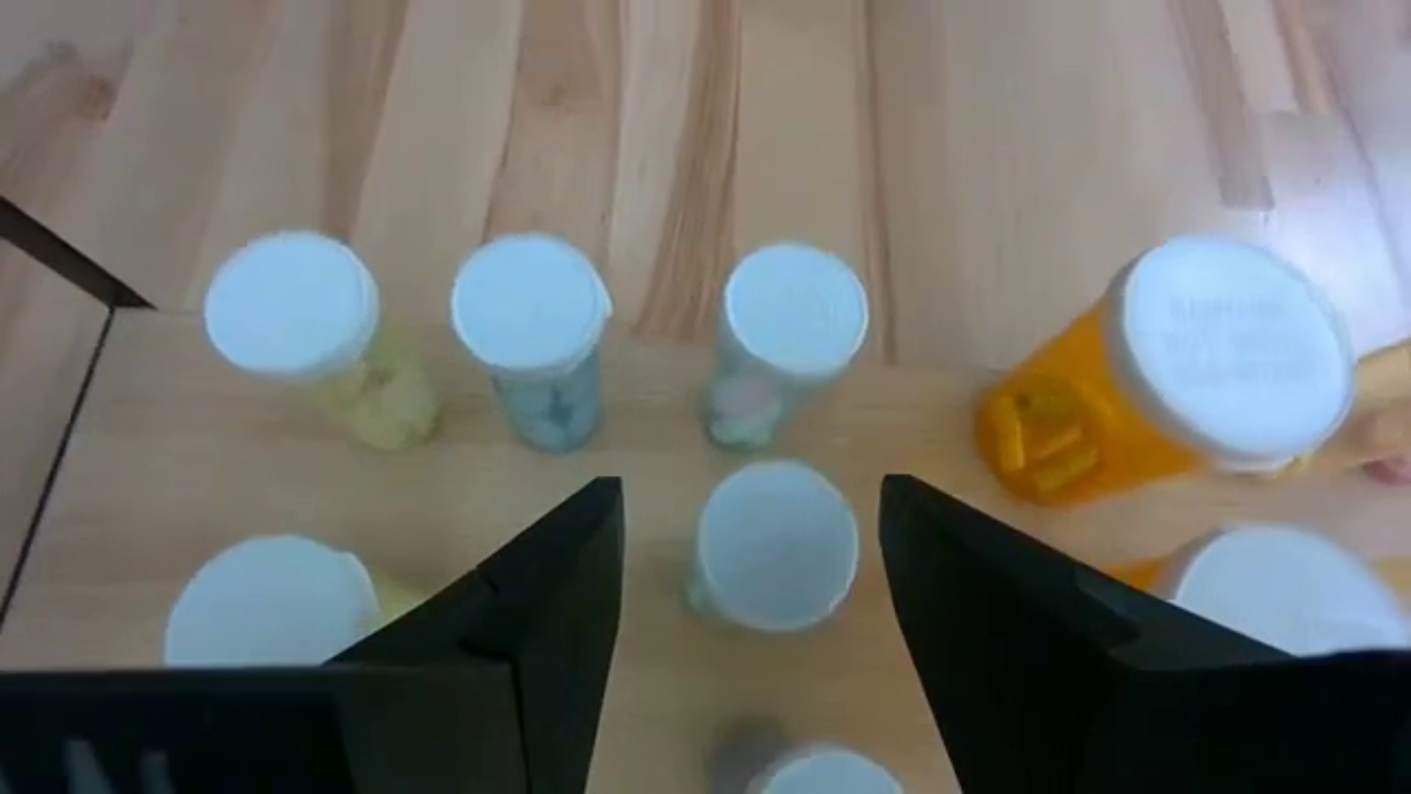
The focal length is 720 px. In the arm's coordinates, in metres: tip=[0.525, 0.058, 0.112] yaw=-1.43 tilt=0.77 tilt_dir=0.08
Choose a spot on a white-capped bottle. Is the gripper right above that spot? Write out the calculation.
White-capped bottle: pixel (777, 543)
Going straight down, the gripper lands at: (763, 523)
Gap right in the picture ≈ 0.003 m
Gap up in the picture ≈ -0.003 m
Picture right, in the arm's axes = (cos(yaw), sin(yaw)) = (cos(-1.43), sin(-1.43)) = (0.140, -0.990)
Picture up, in the arm's axes = (-sin(yaw), cos(yaw)) = (0.990, 0.140)
Move = gap right * picture right + gap up * picture up = 0.003 * (0.140, -0.990) + (-0.003) * (0.990, 0.140) = (-0.003, -0.003) m
New position = tip + move = (0.525, 0.058) + (-0.003, -0.003) = (0.522, 0.055) m
Distance to move = sqrt((-0.003)^2 + (-0.003)^2) = 0.004 m
Lined up (within 0.02 m)? 0.004 < 0.02, so yes
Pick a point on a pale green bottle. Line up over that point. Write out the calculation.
Pale green bottle: pixel (790, 320)
Going straight down, the gripper lands at: (763, 523)
Gap right in the picture ≈ 0.006 m
Gap up in the picture ≈ 0.036 m
Picture right, in the arm's axes = (cos(yaw), sin(yaw)) = (cos(-1.43), sin(-1.43)) = (0.140, -0.990)
Picture up, in the arm's axes = (-sin(yaw), cos(yaw)) = (0.990, 0.140)
Move = gap right * picture right + gap up * picture up = 0.006 * (0.140, -0.990) + 0.036 * (0.990, 0.140) = (0.036, -0.001) m
New position = tip + move = (0.525, 0.058) + (0.036, -0.001) = (0.561, 0.057) m
Distance to move = sqrt(0.036^2 + (-0.001)^2) = 0.036 m
Already lined up (within 0.02 m)? 0.036 >= 0.02, so no
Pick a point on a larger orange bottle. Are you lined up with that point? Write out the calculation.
Larger orange bottle: pixel (1169, 373)
Going straight down, the gripper lands at: (763, 523)
Gap right in the picture ≈ 0.074 m
Gap up in the picture ≈ 0.027 m
Picture right, in the arm's axes = (cos(yaw), sin(yaw)) = (cos(-1.43), sin(-1.43)) = (0.140, -0.990)
Picture up, in the arm's axes = (-sin(yaw), cos(yaw)) = (0.990, 0.140)
Move = gap right * picture right + gap up * picture up = 0.074 * (0.140, -0.990) + 0.027 * (0.990, 0.140) = (0.037, -0.069) m
New position = tip + move = (0.525, 0.058) + (0.037, -0.069) = (0.562, -0.011) m
Distance to move = sqrt(0.037^2 + (-0.069)^2) = 0.078 m
Lined up (within 0.02 m)? 0.078 >= 0.02, so no
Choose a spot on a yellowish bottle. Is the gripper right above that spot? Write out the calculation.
Yellowish bottle: pixel (300, 320)
Going straight down, the gripper lands at: (763, 523)
Gap right in the picture ≈ -0.076 m
Gap up in the picture ≈ 0.031 m
Picture right, in the arm's axes = (cos(yaw), sin(yaw)) = (cos(-1.43), sin(-1.43)) = (0.140, -0.990)
Picture up, in the arm's axes = (-sin(yaw), cos(yaw)) = (0.990, 0.140)
Move = gap right * picture right + gap up * picture up = -0.076 * (0.140, -0.990) + 0.031 * (0.990, 0.140) = (0.020, 0.080) m
New position = tip + move = (0.525, 0.058) + (0.020, 0.080) = (0.545, 0.138) m
Distance to move = sqrt(0.020^2 + 0.080^2) = 0.082 m
Lined up (within 0.02 m)? 0.082 >= 0.02, so no
